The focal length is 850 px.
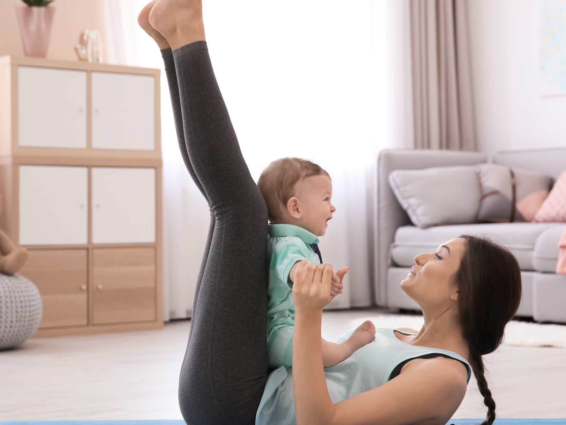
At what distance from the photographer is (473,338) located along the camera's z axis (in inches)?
64.6

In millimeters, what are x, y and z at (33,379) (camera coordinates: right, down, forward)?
(-773, 518, 2623)

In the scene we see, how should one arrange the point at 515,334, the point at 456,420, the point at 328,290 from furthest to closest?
the point at 515,334 → the point at 456,420 → the point at 328,290

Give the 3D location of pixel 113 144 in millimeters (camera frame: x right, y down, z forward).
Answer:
(-752, -302, 3763)

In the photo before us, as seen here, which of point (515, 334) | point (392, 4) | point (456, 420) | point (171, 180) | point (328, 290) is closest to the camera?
point (328, 290)

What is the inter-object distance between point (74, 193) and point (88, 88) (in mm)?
466

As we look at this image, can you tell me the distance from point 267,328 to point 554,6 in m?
4.03

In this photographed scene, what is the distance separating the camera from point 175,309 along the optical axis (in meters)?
4.28

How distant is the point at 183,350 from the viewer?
3.26 metres

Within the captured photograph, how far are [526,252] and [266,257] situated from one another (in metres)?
2.64

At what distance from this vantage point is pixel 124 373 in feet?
8.96

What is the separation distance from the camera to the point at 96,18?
4.19m

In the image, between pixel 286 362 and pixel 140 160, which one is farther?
pixel 140 160

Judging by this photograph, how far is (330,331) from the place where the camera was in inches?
150

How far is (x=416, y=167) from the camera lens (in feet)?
15.5

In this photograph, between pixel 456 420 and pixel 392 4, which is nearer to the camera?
pixel 456 420

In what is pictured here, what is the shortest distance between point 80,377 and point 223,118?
146 centimetres

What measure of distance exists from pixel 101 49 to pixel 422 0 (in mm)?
2211

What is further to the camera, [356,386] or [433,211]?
[433,211]

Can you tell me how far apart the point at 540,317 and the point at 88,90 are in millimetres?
2222

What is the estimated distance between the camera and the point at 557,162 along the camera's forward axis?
184 inches

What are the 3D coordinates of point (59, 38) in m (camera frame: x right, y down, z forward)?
(-1.09, -0.85, 4.11)

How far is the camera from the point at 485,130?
5462mm
